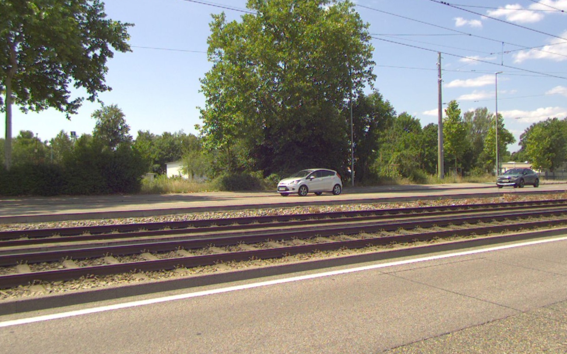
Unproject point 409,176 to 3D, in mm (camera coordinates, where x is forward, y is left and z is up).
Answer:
(42603, -11095, 79)

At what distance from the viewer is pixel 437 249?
8.06m

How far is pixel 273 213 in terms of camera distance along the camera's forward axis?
1359cm

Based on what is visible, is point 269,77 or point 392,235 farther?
point 269,77

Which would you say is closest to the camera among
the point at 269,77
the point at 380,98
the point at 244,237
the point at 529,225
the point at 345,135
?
the point at 244,237

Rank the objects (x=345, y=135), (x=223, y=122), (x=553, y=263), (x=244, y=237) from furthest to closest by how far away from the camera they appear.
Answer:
(x=345, y=135) → (x=223, y=122) → (x=244, y=237) → (x=553, y=263)

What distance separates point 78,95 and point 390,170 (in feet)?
87.7

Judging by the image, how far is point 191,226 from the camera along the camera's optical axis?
10438 millimetres

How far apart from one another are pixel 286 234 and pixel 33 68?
21583mm

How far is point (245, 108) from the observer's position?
3064cm

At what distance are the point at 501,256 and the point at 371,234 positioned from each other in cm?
235

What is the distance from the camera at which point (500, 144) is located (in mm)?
59286

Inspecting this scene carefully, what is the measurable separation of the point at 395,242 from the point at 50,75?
21986 millimetres

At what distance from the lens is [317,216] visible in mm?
12589

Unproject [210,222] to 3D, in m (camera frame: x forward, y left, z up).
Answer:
(12.09, 1.93, -1.15)

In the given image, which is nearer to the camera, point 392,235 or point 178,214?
point 392,235

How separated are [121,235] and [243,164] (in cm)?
2772

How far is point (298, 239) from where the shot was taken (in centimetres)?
976

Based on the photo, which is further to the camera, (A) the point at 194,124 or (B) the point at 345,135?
(B) the point at 345,135

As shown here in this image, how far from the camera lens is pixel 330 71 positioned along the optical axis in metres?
30.2

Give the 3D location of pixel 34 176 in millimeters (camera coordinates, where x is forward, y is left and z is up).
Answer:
(22079, 12558, 34)

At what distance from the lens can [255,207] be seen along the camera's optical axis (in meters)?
14.5

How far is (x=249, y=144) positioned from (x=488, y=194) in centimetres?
1824
